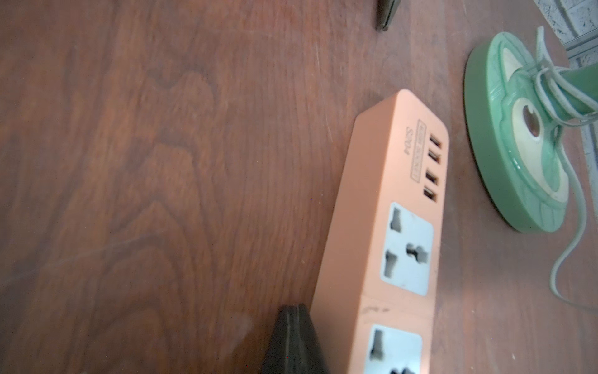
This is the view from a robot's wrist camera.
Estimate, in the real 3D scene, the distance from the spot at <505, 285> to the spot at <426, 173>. 18.2 centimetres
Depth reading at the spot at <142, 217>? 7.5 centimetres
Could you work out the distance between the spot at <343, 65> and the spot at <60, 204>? 14.5 centimetres
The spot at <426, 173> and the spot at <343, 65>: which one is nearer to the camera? The spot at <426, 173>
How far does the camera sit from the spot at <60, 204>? 6.6 centimetres
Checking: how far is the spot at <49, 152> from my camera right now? 6.6 centimetres
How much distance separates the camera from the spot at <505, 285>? 19.5 centimetres
